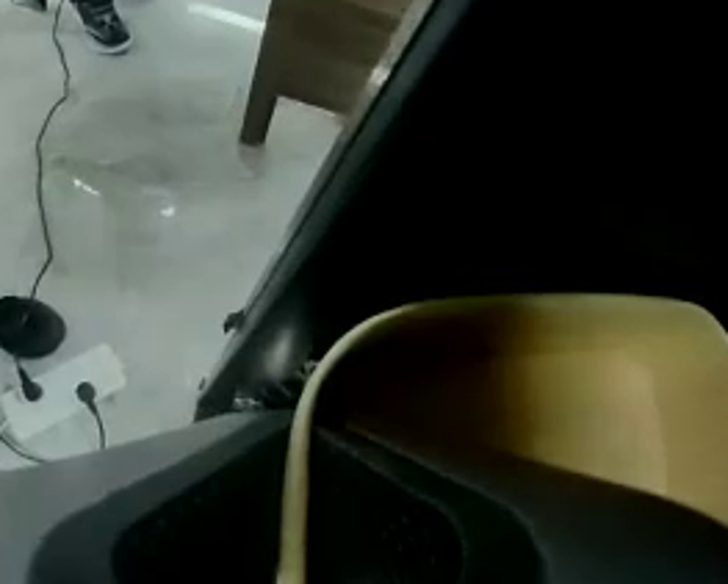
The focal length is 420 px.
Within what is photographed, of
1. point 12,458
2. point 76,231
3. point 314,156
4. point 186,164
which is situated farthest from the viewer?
point 314,156

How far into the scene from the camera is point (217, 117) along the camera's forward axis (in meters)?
0.962

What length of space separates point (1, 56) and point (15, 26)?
0.451ft

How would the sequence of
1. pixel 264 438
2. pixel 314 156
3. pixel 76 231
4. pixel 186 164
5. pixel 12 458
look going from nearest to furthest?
pixel 264 438 < pixel 12 458 < pixel 76 231 < pixel 186 164 < pixel 314 156

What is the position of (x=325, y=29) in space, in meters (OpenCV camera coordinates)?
(-0.063, -0.486, 0.677)

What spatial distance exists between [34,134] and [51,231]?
0.267 m

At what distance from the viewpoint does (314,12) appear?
642 millimetres

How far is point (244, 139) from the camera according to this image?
0.967m

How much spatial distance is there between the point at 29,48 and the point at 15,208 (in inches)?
20.48

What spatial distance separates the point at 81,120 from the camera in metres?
0.810

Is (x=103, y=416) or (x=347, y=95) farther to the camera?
(x=347, y=95)

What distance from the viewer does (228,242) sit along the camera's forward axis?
88.9 cm

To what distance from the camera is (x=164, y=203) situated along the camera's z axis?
849 millimetres

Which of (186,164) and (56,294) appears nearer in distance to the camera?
(56,294)

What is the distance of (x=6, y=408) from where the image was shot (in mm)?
630

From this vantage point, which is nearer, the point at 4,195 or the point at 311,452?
the point at 311,452

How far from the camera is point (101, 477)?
7.1 centimetres

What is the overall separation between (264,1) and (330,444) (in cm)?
150.9

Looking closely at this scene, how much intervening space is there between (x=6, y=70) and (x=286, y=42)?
2.600 ft

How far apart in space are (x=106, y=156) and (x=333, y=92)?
55.0 cm

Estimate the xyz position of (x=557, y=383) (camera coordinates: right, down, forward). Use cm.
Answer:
(7.3, 3.6, 15.7)

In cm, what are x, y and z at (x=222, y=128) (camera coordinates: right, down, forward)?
(-35.6, -40.7, 96.0)

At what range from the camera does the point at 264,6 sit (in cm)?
116.5
